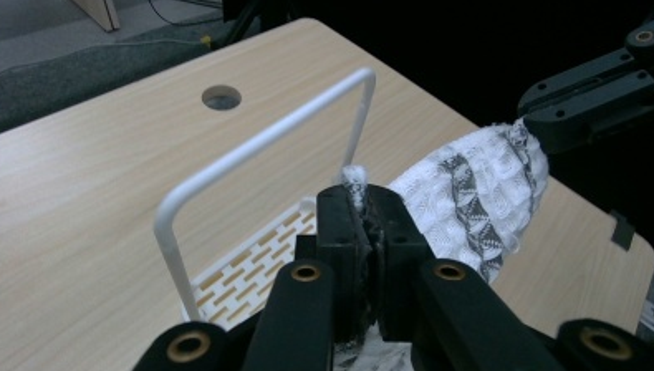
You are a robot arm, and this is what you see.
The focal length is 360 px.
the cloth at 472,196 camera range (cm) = 12
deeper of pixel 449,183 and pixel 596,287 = pixel 596,287
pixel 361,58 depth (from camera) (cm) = 55
